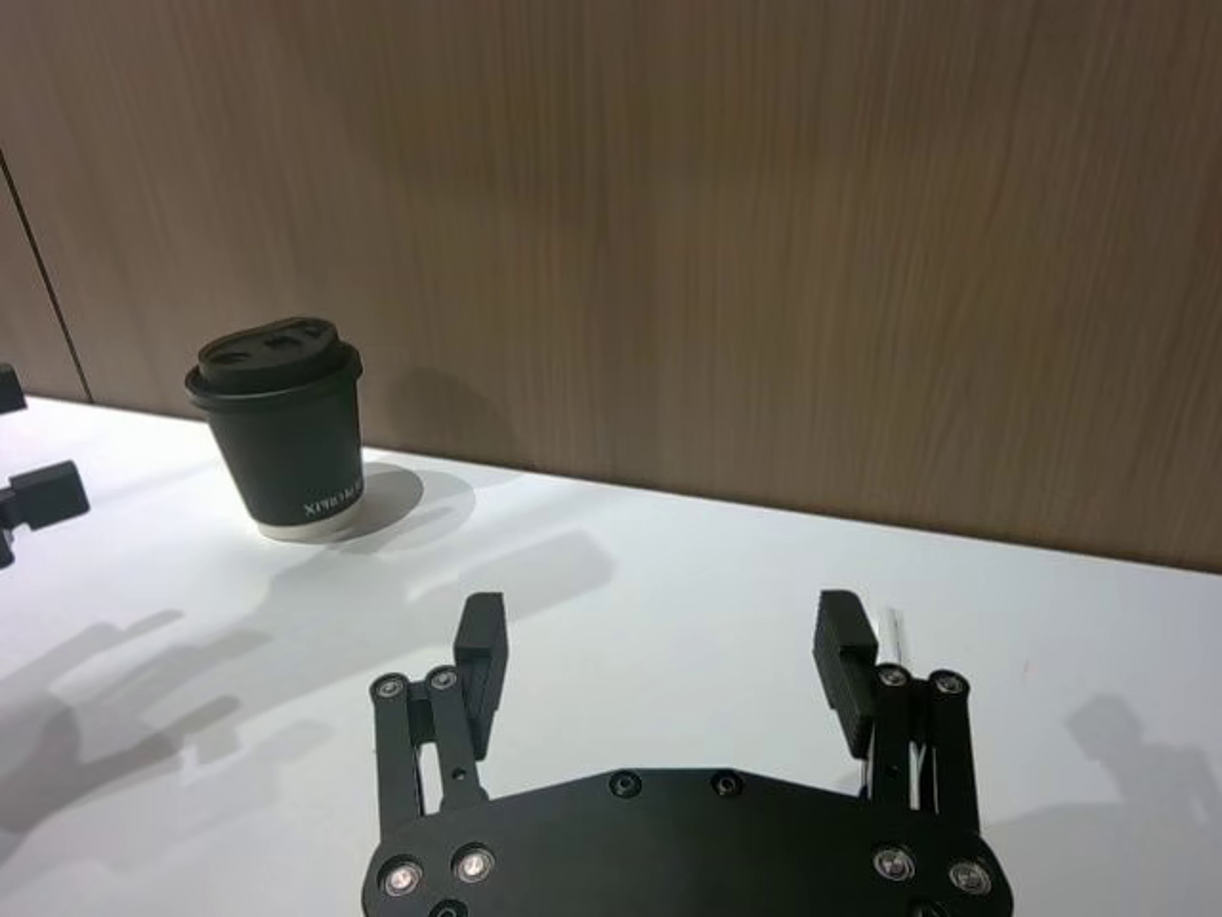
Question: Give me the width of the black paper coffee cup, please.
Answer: Roughly 7.0 centimeters.

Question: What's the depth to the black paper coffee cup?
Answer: Roughly 37.1 centimeters.

